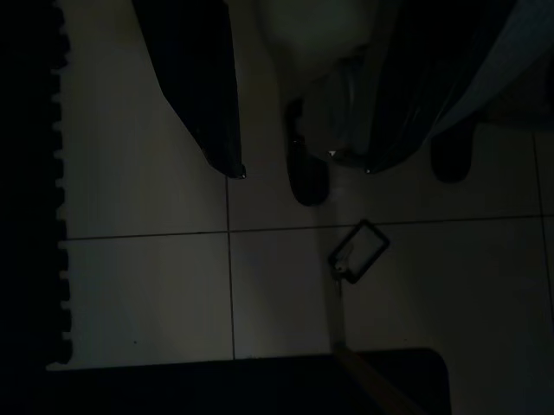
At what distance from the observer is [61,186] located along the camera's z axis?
2.041ft

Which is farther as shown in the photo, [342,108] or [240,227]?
[240,227]

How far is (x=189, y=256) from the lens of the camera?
621 mm

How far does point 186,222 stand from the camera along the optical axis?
623mm

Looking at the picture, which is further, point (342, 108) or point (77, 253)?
point (77, 253)

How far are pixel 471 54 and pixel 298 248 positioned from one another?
0.563m

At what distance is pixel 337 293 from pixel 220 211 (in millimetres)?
258

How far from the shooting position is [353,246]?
62.2 cm

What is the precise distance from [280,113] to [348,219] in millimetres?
230

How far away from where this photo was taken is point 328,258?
2.035ft

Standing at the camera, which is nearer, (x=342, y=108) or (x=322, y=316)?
(x=342, y=108)

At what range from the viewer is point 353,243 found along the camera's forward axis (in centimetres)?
62.2

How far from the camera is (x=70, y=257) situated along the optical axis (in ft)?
2.019

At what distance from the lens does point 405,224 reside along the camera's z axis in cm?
62.4

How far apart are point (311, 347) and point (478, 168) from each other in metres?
0.449

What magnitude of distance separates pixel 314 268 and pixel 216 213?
0.665 ft

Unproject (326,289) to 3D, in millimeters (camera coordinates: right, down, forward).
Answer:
(88, 137, 617)

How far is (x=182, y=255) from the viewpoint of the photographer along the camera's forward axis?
0.621m

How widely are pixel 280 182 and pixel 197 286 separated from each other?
24.0cm

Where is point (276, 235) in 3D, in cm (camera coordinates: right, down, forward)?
(-0.2, 4.1, 62.3)

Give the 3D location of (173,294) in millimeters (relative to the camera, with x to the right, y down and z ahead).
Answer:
(-187, 146, 617)
